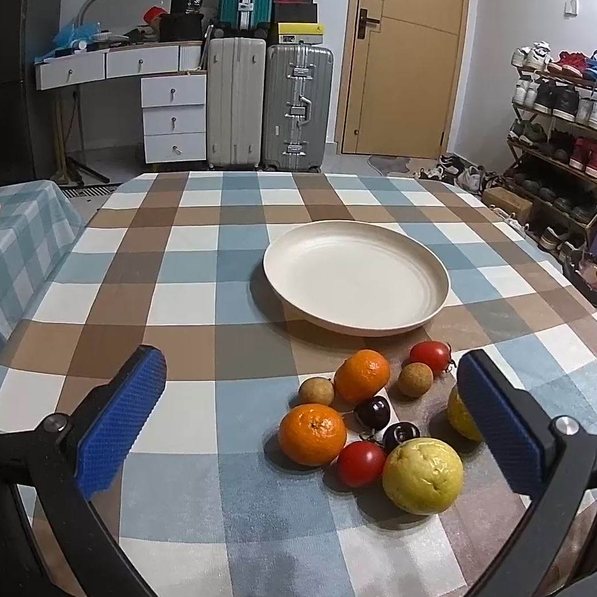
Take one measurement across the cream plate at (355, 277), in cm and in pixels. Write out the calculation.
Actual span ≈ 19.8 cm
Edge pixels: (263, 259), (446, 297)
Span in pixels = √((446 − 263)² + (297 − 259)²) = 187 px
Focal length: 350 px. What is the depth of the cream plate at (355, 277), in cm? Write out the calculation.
Distance from the camera = focal length × actual span / span in pixels = 350 × 19.8 / 187 = 37.1 cm
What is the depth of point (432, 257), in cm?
39.3
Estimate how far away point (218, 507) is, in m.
0.165
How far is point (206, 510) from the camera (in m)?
0.162
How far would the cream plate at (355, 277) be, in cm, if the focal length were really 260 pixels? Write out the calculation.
Distance from the camera = focal length × actual span / span in pixels = 260 × 19.8 / 187 = 27.5 cm
